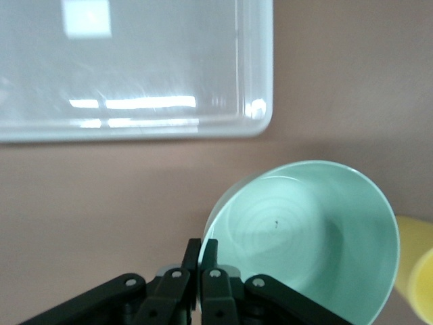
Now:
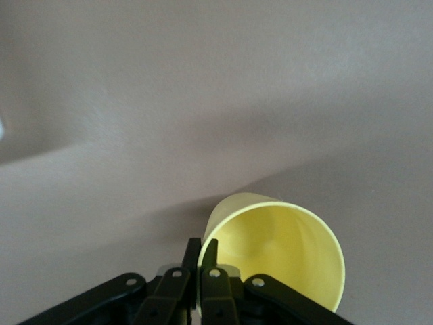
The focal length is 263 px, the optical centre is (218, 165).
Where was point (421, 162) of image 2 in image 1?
out of view
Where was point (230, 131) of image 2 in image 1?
[413, 164]
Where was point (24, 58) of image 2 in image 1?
[282, 75]
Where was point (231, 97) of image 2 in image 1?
[421, 138]
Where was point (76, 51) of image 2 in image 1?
[319, 77]
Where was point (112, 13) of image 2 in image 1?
[354, 56]
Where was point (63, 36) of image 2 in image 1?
[313, 65]
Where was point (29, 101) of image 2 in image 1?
[275, 106]
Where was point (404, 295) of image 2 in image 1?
out of view
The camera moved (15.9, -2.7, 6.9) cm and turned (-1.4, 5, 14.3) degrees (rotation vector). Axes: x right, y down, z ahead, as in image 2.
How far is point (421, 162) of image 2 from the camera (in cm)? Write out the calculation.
Match in image 1: out of view, so can't triangulate
Estimated depth ≈ 23.2 cm
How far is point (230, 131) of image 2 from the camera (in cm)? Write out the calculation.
Match in image 1: (413, 164)
Lens distortion: small
Corrected for the turn = (413, 164) rotated by (1.4, -5, -14.3) degrees = (374, 115)
Parallax in x = 374 - 230 = 144 px
Pixels from centre = 374 - 218 = 156 px
Depth = (focal length * move right - pixels from centre * move ahead) / parallax = (263 * 15.9 - 156 * 6.9) / 144 = (4181.7 - 1076.4) / 144 = 3105.3 / 144 = 21.6 cm
